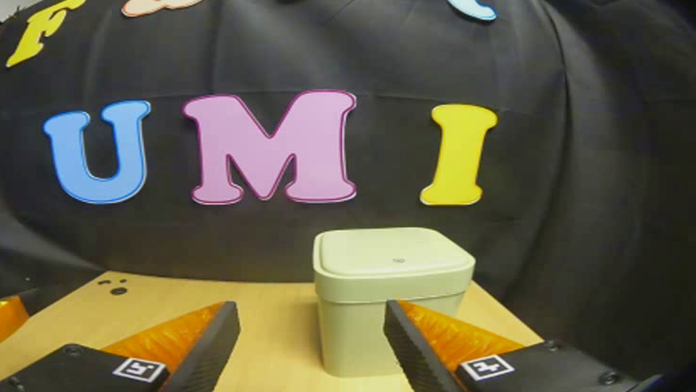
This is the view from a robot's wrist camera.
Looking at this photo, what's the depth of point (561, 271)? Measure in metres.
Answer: 0.722
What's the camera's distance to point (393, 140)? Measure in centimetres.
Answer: 64.1
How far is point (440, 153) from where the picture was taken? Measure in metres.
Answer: 0.662
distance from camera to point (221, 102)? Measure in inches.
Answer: 21.8
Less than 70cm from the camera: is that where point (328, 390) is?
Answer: yep
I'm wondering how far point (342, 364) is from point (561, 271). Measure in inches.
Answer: 28.6
